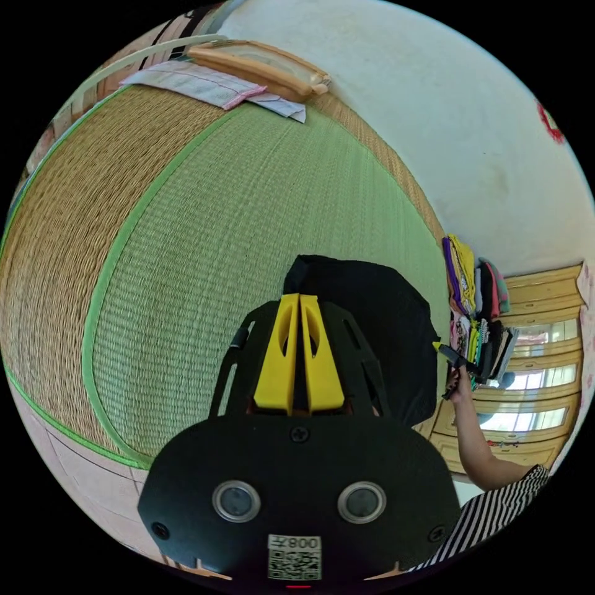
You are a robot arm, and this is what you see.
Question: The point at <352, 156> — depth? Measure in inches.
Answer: It's 16.1 in away.

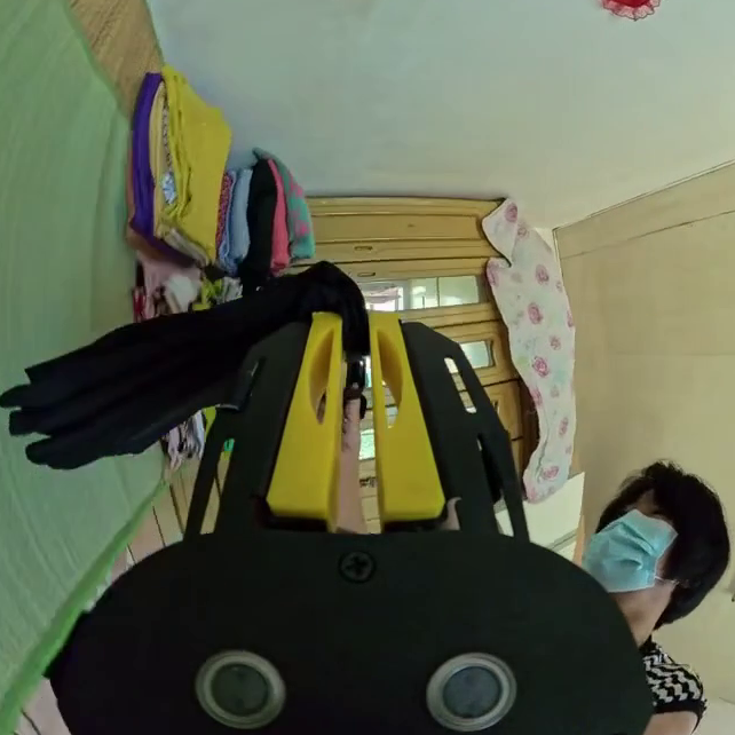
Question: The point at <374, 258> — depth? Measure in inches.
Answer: It's 72.4 in away.

